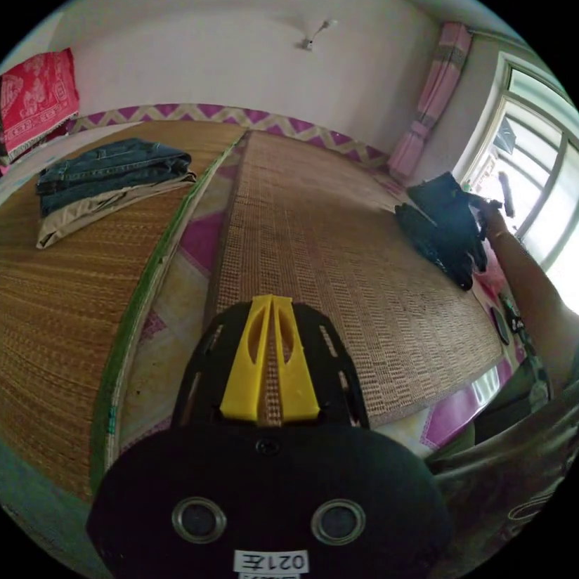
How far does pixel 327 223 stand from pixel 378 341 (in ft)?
1.156

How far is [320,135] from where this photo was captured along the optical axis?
164.4cm

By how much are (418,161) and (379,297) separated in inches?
79.68

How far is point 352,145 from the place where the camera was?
67.87 inches

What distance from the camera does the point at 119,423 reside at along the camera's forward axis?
13.6cm

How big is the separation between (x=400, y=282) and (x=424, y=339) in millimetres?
158

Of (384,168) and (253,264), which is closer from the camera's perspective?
(253,264)

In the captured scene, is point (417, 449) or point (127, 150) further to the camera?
point (127, 150)

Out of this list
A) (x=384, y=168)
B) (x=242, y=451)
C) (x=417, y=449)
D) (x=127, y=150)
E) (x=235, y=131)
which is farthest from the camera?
(x=384, y=168)

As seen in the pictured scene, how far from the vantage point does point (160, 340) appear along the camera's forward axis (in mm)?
221

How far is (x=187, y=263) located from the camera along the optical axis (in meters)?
0.311

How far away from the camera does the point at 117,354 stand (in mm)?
170

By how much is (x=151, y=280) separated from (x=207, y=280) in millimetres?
89

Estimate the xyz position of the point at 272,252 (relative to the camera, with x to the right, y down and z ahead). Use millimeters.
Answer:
(-33, -71, 378)

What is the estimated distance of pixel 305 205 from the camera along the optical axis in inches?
22.56

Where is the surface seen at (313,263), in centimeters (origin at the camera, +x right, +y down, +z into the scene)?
(4.9, -5.1, 39.6)

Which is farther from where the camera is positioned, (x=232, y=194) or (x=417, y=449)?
(x=232, y=194)

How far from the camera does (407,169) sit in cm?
160.5

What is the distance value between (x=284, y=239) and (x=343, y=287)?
6.33 inches

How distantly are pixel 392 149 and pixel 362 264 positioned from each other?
2211mm

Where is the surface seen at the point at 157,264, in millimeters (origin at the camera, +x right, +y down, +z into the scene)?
(-205, -40, 267)

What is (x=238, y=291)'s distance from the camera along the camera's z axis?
0.292 m

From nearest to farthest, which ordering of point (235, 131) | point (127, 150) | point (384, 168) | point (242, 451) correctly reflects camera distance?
point (242, 451)
point (127, 150)
point (235, 131)
point (384, 168)
